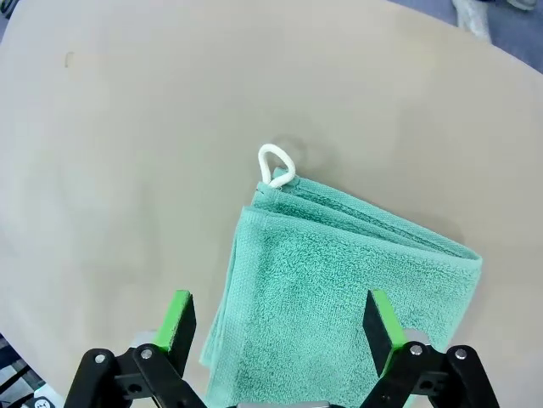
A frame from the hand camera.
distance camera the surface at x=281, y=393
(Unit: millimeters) 229 mm.
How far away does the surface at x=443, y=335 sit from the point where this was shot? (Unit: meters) 0.190 m.
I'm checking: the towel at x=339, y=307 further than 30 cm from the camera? No.
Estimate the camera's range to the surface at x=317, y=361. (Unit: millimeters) 218 mm.
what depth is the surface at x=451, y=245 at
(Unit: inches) 7.2 in.
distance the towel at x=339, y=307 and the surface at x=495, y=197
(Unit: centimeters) 13.4 cm.
